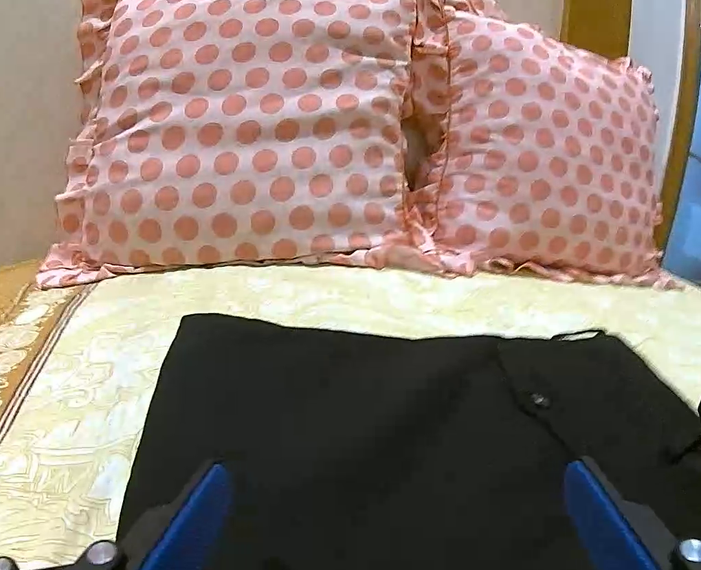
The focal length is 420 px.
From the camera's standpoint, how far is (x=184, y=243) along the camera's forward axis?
0.463m

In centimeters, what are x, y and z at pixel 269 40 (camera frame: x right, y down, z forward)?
(-10.6, -30.4, 45.2)

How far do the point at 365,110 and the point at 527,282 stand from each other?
0.967 ft

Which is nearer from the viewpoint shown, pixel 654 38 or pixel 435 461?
pixel 435 461

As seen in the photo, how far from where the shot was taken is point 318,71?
0.474 m

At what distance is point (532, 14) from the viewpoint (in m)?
0.574

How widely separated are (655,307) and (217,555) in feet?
1.942

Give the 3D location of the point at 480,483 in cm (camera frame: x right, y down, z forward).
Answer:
(6.4, 9.8, 18.6)

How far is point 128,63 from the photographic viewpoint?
0.427 m

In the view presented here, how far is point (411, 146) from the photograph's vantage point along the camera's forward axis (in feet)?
1.995

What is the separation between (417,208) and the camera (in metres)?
0.582

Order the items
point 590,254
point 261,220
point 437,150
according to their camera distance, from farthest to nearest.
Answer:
point 437,150, point 590,254, point 261,220

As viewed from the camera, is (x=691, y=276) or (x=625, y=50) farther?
(x=691, y=276)

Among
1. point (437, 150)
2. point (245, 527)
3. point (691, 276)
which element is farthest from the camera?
point (691, 276)

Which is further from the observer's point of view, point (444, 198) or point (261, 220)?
point (444, 198)

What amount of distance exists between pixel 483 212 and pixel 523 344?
0.936 ft

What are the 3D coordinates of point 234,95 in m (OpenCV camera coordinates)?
(-0.140, -0.227, 0.453)

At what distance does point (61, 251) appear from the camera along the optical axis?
1.571 feet

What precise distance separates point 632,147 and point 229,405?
0.645 m

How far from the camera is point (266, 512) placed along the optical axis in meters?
0.170

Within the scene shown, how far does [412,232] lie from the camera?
0.523 meters

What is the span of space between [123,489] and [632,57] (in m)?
0.981

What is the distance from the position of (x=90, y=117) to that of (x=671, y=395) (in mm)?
726
